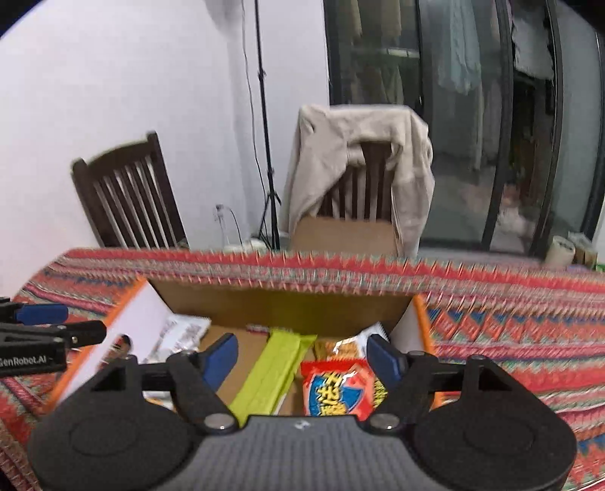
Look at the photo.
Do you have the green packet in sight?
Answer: Yes.
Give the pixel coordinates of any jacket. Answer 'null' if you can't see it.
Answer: (356, 153)
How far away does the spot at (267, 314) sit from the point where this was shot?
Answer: Approximately 32.1 cm.
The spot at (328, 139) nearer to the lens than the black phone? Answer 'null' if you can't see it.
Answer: null
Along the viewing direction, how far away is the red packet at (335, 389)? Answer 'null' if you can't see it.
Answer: Approximately 23.0 cm.
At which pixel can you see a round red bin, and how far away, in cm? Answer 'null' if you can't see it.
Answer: null
